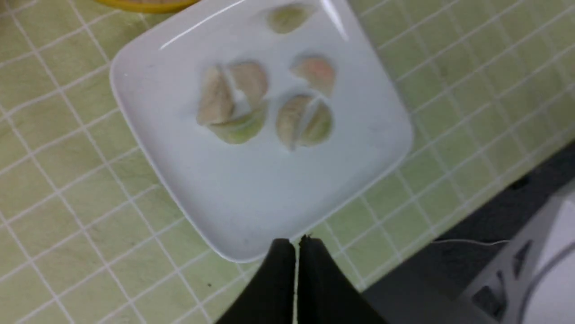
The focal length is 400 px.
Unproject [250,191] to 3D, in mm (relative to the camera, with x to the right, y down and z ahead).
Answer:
(-37, 23, 389)

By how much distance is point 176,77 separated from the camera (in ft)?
1.234

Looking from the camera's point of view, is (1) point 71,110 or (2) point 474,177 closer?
(1) point 71,110

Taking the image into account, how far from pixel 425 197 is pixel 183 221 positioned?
0.254 m

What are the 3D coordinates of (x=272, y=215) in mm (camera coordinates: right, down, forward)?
(-17, 47, 393)

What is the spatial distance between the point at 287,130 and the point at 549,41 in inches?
13.22

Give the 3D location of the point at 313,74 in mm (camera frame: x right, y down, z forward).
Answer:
(24, -92, 403)

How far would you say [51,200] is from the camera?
0.356m

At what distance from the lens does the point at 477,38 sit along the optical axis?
0.456 meters

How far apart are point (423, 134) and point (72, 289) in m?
0.373

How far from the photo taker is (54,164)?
0.356 meters

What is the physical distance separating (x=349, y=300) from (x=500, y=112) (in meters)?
0.452

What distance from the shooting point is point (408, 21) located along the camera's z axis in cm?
43.7

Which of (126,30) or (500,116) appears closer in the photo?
(126,30)

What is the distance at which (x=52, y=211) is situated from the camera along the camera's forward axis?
356 mm

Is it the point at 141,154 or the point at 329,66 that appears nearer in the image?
the point at 141,154

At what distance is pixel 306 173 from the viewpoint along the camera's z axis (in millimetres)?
403

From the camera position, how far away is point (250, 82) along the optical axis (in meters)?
0.390

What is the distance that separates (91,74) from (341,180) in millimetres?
254

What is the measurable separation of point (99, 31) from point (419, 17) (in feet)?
1.060

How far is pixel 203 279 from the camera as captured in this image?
38.1cm
